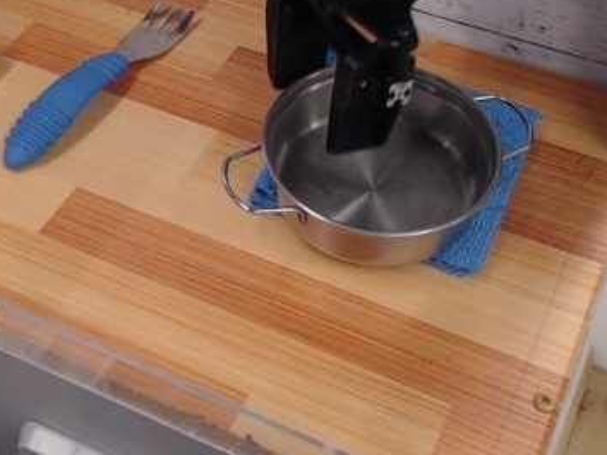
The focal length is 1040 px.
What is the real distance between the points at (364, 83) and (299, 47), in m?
0.073
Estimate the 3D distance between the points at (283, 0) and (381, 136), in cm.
7.3
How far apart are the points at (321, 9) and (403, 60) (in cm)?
5.2
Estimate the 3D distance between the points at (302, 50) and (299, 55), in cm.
0.3
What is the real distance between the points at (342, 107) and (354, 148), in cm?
2.8
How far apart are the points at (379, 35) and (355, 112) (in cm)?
3.6
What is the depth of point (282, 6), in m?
0.456
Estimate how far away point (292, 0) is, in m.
0.456
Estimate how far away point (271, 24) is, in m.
0.466
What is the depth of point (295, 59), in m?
0.476
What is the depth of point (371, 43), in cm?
40.8
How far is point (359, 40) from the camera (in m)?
0.424
